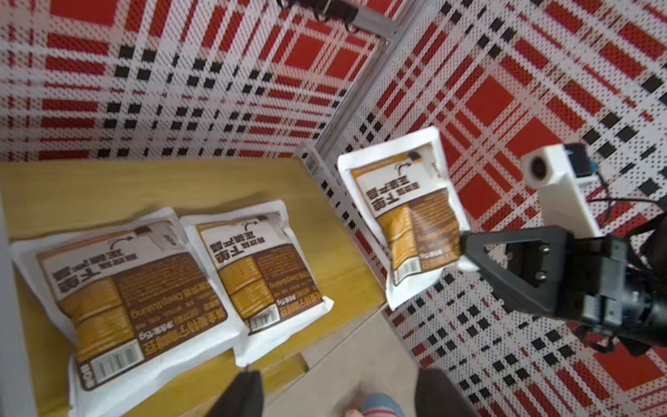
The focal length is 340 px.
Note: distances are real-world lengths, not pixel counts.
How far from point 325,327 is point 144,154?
1.829ft

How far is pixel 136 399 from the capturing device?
182 millimetres

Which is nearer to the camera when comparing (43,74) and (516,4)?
(43,74)

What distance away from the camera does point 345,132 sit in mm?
906

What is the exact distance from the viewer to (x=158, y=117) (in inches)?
24.15

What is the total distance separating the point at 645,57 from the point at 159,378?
72.1cm

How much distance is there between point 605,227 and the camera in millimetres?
569

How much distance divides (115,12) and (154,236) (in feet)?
1.195

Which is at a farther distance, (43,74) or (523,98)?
(523,98)

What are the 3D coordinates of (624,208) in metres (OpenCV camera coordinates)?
(0.476, 0.000, 0.549)

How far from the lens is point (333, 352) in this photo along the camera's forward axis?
686 millimetres

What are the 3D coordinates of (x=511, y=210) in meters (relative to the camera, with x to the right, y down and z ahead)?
(0.350, 0.003, 0.662)

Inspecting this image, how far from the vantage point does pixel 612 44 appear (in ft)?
1.727

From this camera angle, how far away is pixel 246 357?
231 mm

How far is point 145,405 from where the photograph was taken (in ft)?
0.651

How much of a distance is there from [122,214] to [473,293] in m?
0.687

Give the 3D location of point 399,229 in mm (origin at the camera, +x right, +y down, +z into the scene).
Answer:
(48, 14, 242)

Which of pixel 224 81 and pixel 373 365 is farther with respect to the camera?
pixel 373 365

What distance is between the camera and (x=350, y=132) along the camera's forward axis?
0.893m

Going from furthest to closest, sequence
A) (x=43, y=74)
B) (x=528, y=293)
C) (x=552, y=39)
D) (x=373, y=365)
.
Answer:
1. (x=373, y=365)
2. (x=552, y=39)
3. (x=43, y=74)
4. (x=528, y=293)

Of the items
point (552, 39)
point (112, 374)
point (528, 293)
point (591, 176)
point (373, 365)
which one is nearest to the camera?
point (112, 374)

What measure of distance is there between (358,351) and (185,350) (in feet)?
1.884

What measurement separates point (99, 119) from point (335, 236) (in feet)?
1.496
